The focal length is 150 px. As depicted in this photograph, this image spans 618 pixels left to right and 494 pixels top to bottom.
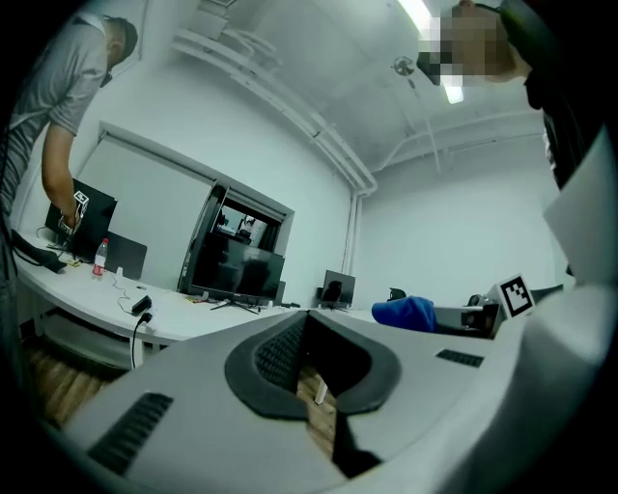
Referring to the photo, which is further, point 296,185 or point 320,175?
point 320,175

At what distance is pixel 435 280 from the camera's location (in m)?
1.484

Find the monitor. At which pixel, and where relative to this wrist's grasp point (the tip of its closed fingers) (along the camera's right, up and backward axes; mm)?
(236,272), offset (-490, -152, -801)

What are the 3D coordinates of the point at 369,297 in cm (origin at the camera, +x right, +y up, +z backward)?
(94.1, -84.6, -203.1)

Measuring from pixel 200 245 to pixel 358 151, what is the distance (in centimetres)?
291.2

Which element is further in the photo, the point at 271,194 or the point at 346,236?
the point at 346,236

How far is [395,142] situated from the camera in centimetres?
202.9

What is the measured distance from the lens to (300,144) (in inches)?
68.33

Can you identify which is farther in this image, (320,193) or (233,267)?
(320,193)

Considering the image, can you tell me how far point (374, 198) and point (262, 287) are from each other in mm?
2403

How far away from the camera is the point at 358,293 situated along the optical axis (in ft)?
7.071

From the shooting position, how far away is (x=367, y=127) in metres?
1.923

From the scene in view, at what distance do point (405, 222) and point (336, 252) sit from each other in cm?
117.3

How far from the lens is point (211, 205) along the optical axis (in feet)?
3.976

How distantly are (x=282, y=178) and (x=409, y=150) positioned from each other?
2239 mm

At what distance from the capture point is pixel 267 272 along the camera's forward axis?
1.060 metres

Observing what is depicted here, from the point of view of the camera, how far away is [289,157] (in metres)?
1.587

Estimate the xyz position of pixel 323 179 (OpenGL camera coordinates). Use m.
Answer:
(0.220, 0.892, -1.967)
